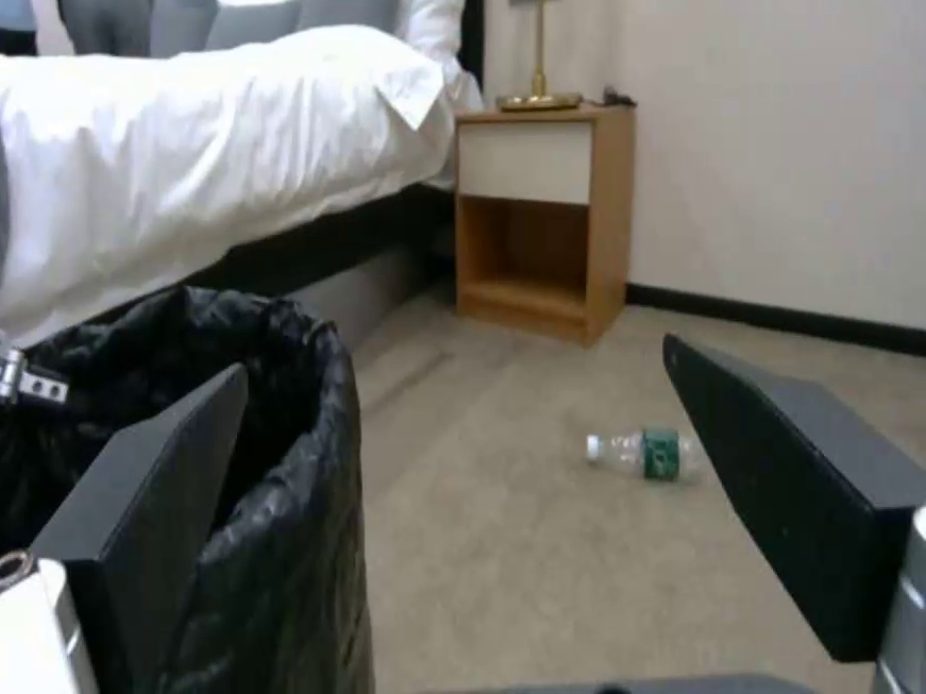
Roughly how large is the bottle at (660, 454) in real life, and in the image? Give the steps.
Actual size ≈ 20.4 cm
Edges: (587, 449), (700, 457)
Apparent size = sqrt((700 - 587)^2 + (457 - 449)^2) = 113 px
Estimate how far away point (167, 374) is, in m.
0.389
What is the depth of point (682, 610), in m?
0.659
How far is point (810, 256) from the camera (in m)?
1.264
